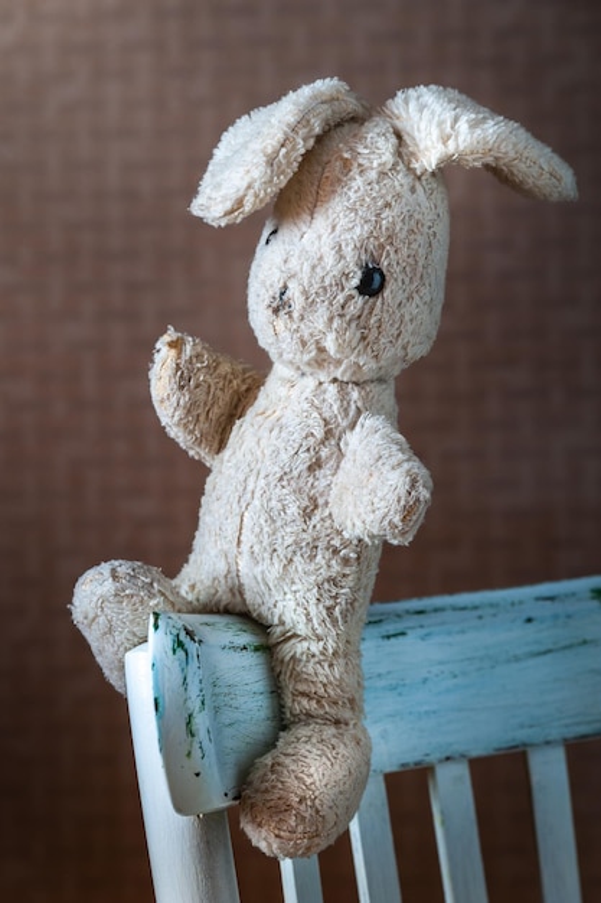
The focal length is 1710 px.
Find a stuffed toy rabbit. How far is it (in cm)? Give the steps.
Location: (314, 414)
Endpoints: (245, 830), (401, 91)
Span in pixels = sqrt((401 - 245)^2 + (830 - 91)^2) = 755 px
True span: about 28.0 cm
Distance from the camera = focal length * true span / span in pixels = 1710 * 28.0 / 755 = 63.4 cm
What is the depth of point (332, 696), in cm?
62.6
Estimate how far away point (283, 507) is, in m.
0.625
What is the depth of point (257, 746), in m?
0.612
